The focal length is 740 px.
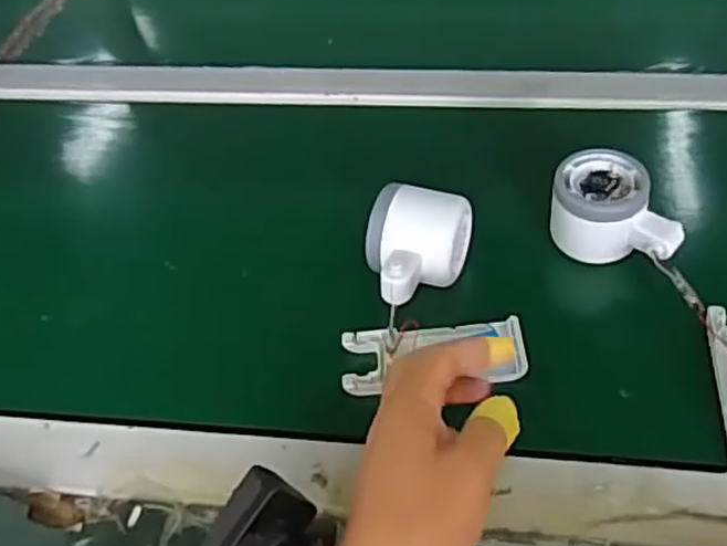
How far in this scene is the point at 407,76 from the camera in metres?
0.614

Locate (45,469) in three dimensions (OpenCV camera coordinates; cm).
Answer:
(-17.2, 10.7, 42.5)

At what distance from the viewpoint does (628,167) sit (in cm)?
45.3

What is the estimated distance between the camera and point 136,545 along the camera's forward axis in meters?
0.389

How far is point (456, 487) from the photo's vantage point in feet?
0.994

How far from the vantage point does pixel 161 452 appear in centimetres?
42.2

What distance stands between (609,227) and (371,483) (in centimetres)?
23.9

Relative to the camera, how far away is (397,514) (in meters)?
0.298

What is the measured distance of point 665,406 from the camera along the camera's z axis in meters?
0.440

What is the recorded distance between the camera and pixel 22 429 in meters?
0.438

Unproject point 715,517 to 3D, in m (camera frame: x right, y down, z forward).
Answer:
(0.175, 0.120, 0.355)

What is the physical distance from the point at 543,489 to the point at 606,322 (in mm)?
135

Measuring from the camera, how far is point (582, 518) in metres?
0.364

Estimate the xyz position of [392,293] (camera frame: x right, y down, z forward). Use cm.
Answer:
(2.0, 1.1, 43.1)
